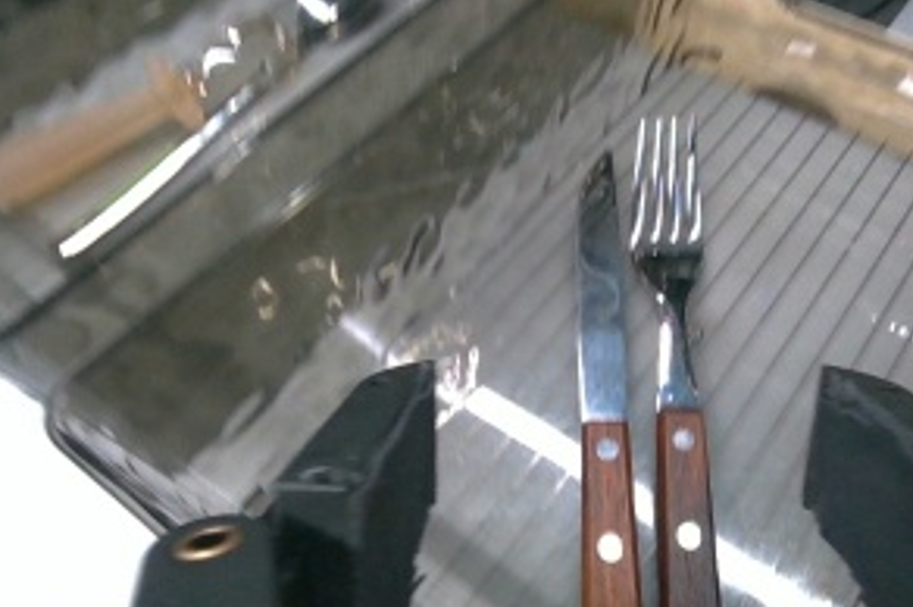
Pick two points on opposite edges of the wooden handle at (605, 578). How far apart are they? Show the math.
Actual span ≈ 1.3 cm
Opposite edges: (583, 578), (636, 578)
Span in the image = 636 - 583 = 53 px
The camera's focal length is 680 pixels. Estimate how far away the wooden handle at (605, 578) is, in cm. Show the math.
Distance = focal length × actual span / span in the image = 680 × 1.3 / 53 = 16.7 cm
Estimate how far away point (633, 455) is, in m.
0.195
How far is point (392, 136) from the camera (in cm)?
18.7
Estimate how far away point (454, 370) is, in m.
0.211
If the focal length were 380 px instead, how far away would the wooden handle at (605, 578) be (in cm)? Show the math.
Distance = focal length × actual span / span in the image = 380 × 1.3 / 53 = 9.3 cm
